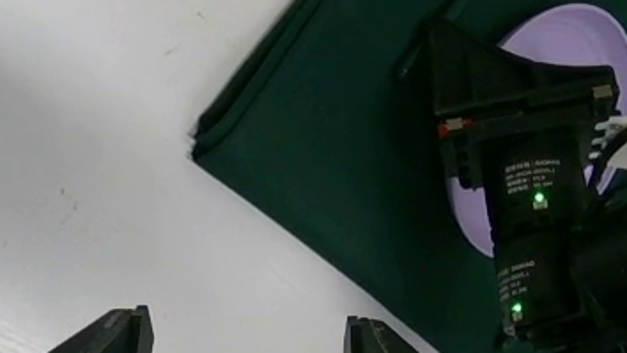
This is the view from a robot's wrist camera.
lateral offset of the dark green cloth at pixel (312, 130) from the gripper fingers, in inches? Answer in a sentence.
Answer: Taken left-right from the claw, the dark green cloth is located 1.2 inches to the right.
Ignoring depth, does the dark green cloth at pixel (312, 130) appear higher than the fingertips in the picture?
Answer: Yes.
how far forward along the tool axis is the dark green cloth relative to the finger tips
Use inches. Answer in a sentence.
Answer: Along the gripper's pointing direction, the dark green cloth lies ahead of the fingertips by 9.9 inches.
